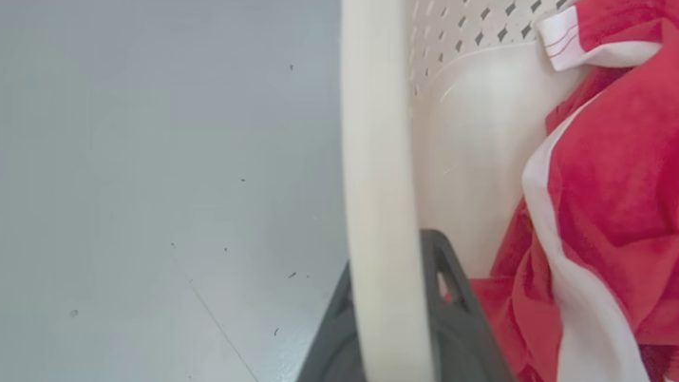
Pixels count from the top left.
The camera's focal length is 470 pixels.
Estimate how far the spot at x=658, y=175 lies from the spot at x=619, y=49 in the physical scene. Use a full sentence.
Between the spot at x=619, y=49 and the spot at x=658, y=175, the distance is 6.4 cm.

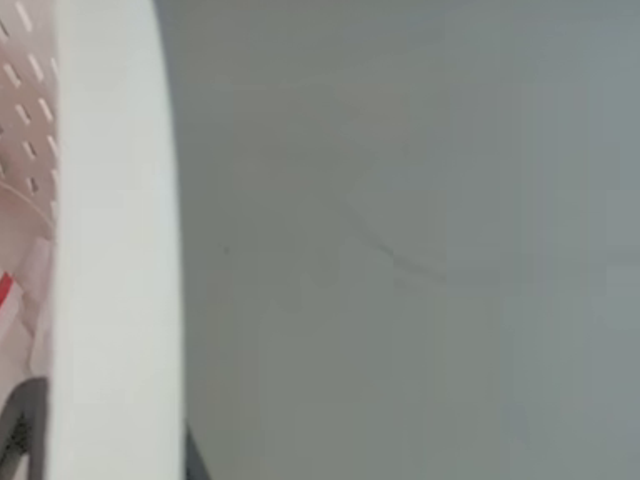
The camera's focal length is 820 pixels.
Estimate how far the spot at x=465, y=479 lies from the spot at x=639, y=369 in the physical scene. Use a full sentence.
Between the spot at x=639, y=369 and the spot at x=465, y=479, the distance is 4.8 cm.

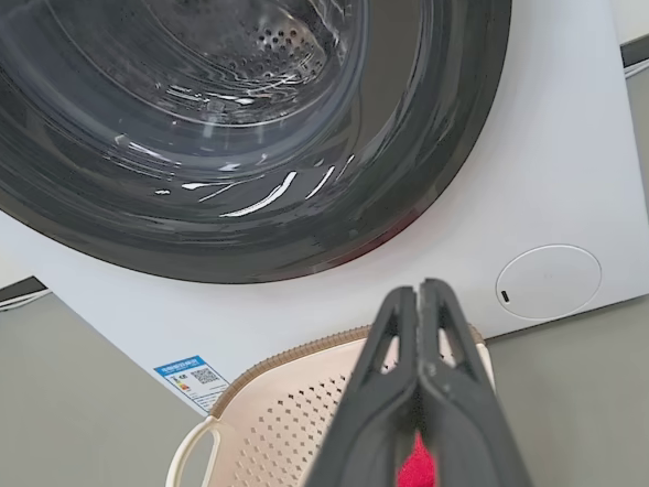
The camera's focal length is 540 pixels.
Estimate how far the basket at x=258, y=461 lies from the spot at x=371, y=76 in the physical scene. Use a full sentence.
Between the spot at x=371, y=76 and the basket at x=258, y=461, the distance is 41.6 cm.

